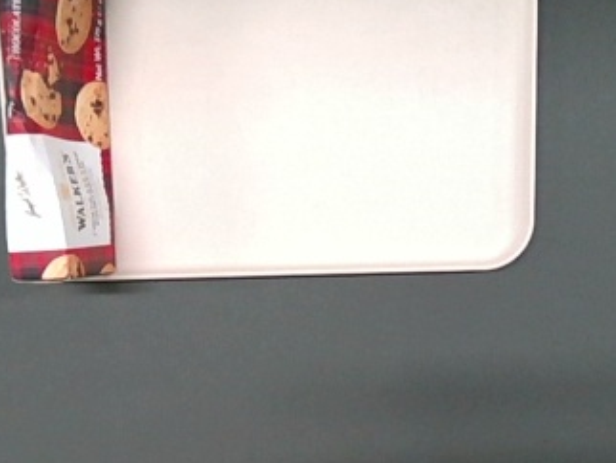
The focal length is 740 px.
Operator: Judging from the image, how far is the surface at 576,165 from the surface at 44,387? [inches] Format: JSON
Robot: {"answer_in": 16.9}
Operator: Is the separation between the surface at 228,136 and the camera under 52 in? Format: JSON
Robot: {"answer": true}
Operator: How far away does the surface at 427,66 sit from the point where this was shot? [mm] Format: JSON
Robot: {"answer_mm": 541}
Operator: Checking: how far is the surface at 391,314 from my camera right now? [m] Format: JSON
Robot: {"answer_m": 0.549}
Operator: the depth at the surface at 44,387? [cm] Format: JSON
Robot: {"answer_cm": 56.0}
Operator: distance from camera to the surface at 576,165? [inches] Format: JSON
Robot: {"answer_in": 21.3}
